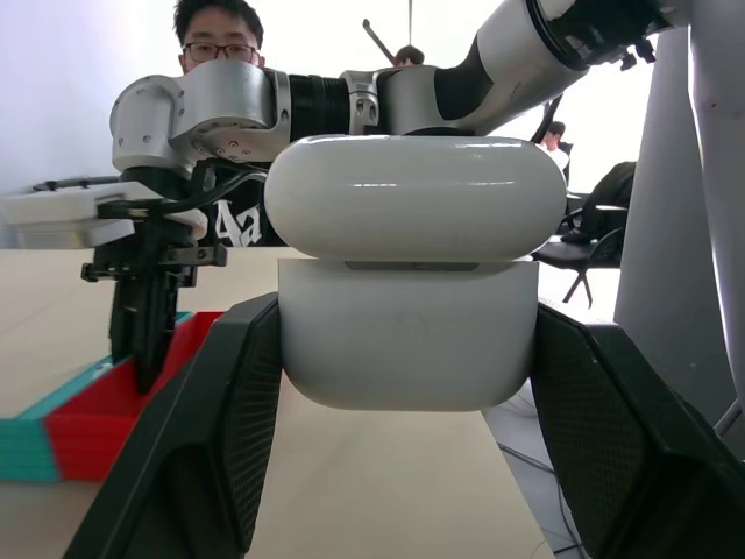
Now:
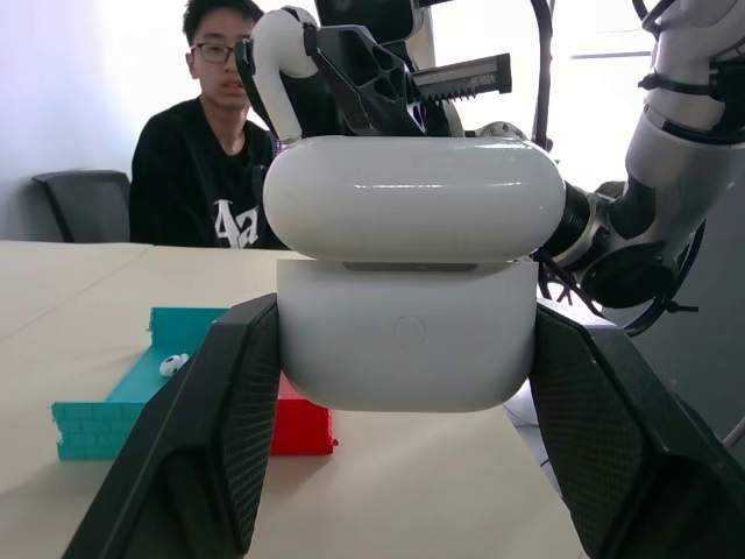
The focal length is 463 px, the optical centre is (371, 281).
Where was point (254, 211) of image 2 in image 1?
[255, 209]
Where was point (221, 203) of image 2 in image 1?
[220, 203]
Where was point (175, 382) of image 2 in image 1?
on the gripper
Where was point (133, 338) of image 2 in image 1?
hidden
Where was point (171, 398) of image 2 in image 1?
on the gripper
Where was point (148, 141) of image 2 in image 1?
hidden
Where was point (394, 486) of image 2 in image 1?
[372, 485]
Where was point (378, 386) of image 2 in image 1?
moved
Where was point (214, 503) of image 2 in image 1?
on the gripper
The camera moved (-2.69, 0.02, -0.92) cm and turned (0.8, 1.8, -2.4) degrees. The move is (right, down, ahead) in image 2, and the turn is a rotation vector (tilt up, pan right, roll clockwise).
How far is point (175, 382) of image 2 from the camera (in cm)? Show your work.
Match in image 1: it moves with the camera, so can't triangulate
Depth ≈ 6.7 cm
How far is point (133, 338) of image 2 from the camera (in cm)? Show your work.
Match in image 1: hidden, so can't triangulate
Depth ≈ 45.3 cm
